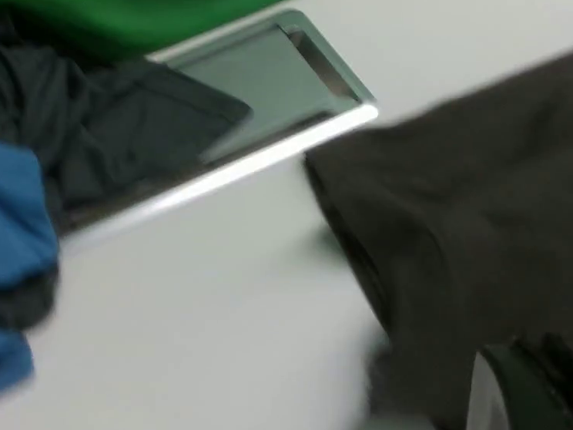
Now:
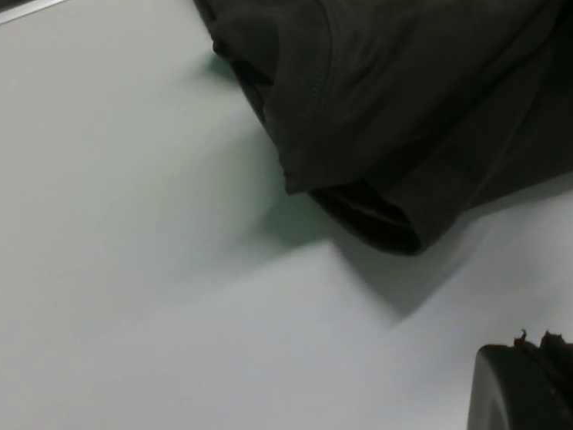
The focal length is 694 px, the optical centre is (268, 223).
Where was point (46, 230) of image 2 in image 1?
out of view
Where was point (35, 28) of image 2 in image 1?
[142, 238]
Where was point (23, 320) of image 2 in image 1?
out of view
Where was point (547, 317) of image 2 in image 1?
out of view
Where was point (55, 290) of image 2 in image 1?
out of view
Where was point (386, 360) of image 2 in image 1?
out of view
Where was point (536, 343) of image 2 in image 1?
on the gripper
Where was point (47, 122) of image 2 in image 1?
[155, 358]
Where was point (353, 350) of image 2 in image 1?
out of view
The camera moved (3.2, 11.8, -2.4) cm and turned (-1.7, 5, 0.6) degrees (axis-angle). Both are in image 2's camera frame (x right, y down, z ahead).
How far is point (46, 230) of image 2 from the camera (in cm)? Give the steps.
Same point in image 1: out of view, so can't triangulate
Depth by eye ≈ 35.3 cm
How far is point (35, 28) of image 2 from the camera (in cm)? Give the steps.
Same point in image 1: (142, 238)
Lens distortion: small
Without the rotation = (142, 238) rotated by (1.7, -5, -0.6) degrees = (78, 219)
Parallax in y = 219 − 28 = 191 px
Pixels from centre = 219 − 223 = -4 px
Depth = (focal length × move down − pixels from centre × move ahead) ÷ parallax = (694 × 11.8 − (-4) × (-2.4)) ÷ 191 = (8189.2 − 9.6) ÷ 191 = 8179.6 ÷ 191 = 42.8 cm
